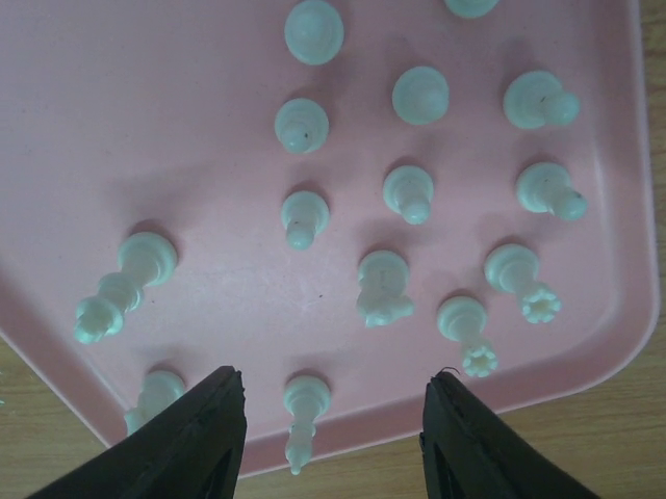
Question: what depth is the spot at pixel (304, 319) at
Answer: 156 millimetres

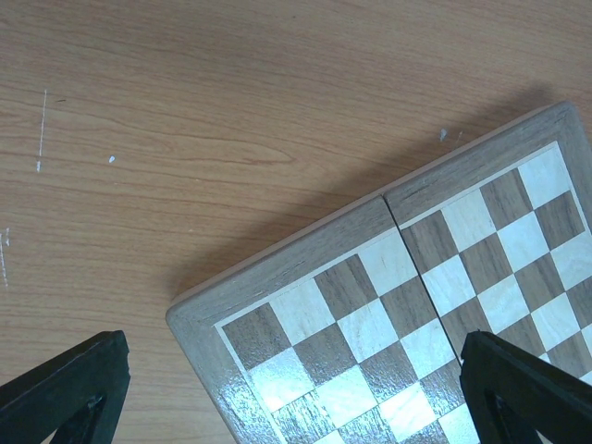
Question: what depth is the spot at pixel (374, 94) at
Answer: 234 millimetres

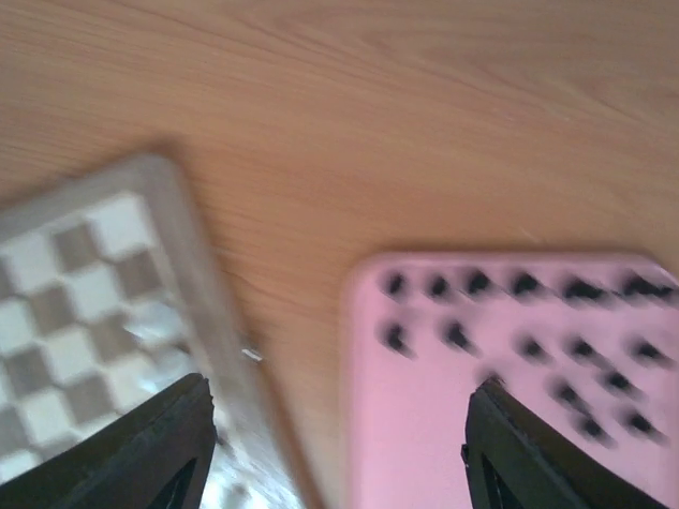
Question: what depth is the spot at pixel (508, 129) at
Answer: 283 millimetres

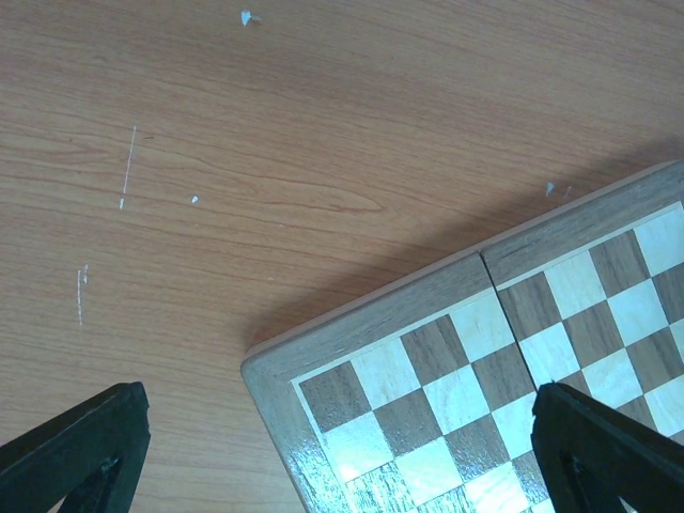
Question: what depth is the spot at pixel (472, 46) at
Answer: 247 millimetres

